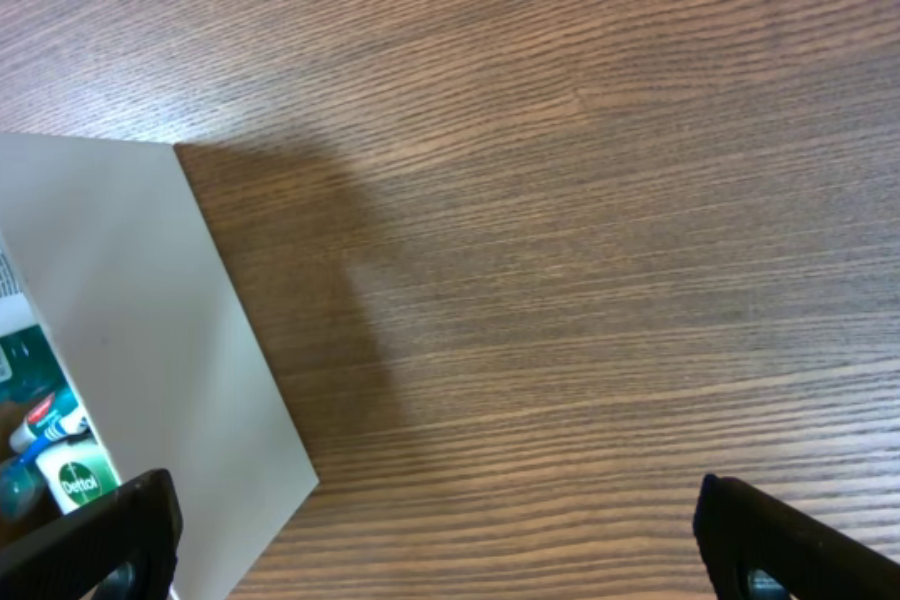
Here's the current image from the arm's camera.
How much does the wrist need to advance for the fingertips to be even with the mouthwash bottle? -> 14.2cm
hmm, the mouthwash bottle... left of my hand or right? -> left
